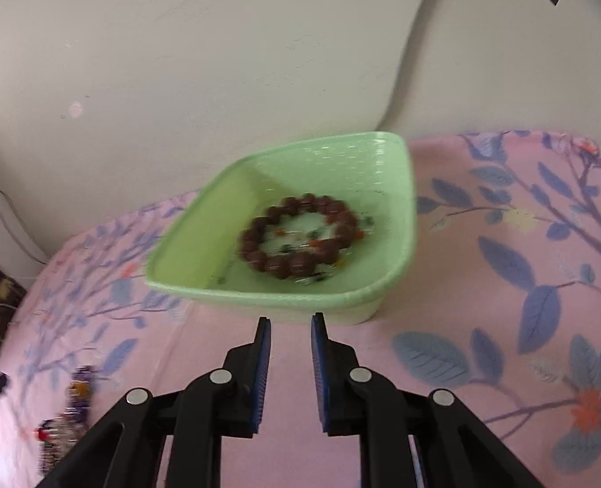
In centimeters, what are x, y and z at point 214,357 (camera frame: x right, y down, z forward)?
(-5.7, 7.5, 16.3)

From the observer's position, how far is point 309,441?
10.8cm

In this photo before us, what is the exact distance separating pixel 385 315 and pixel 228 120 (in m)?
0.252

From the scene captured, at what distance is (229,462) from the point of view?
10.7cm

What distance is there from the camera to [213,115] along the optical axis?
26.8 cm

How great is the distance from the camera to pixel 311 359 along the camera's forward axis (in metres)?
0.143

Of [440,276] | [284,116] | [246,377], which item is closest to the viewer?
[246,377]

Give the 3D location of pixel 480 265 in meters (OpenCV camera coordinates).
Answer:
(0.117, 0.012, 0.148)

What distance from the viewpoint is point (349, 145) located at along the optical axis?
225mm

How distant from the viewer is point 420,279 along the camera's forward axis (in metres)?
0.158

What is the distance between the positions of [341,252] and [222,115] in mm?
202

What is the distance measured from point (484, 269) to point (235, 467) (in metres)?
0.187

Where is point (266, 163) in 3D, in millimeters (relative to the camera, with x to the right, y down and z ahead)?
(-34, -81, 263)

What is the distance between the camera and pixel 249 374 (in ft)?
0.259

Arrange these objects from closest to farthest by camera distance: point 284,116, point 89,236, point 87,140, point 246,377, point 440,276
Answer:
1. point 246,377
2. point 440,276
3. point 284,116
4. point 87,140
5. point 89,236

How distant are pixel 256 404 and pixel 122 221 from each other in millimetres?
461

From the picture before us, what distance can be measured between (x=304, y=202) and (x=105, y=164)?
1.092 feet

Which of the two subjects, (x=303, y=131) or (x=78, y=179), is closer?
(x=303, y=131)

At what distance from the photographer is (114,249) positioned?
347mm

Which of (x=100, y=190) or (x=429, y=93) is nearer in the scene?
(x=429, y=93)

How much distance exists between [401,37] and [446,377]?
0.261m

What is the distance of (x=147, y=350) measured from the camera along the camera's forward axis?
7.19 inches

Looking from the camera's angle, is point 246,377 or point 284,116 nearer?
point 246,377
